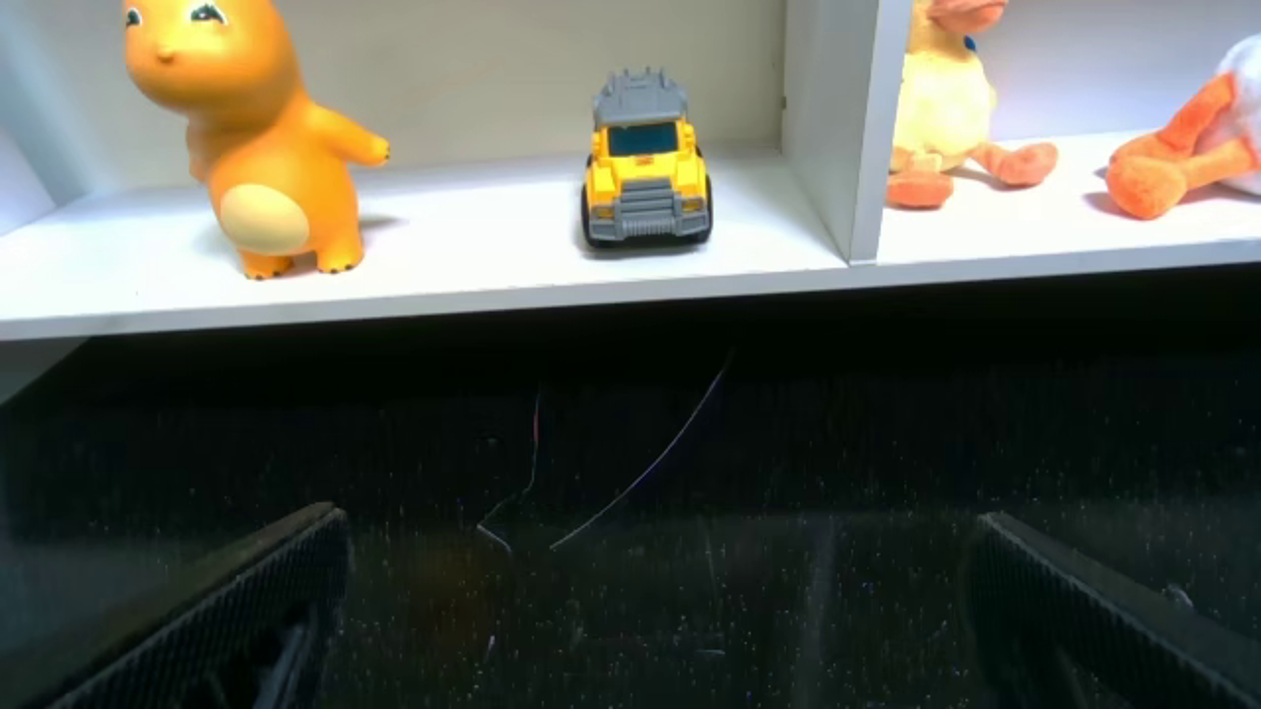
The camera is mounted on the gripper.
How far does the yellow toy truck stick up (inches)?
2.6
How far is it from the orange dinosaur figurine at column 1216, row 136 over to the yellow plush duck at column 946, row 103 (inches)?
4.4
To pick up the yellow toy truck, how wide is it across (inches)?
2.1
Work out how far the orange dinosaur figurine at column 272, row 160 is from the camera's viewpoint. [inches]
11.3
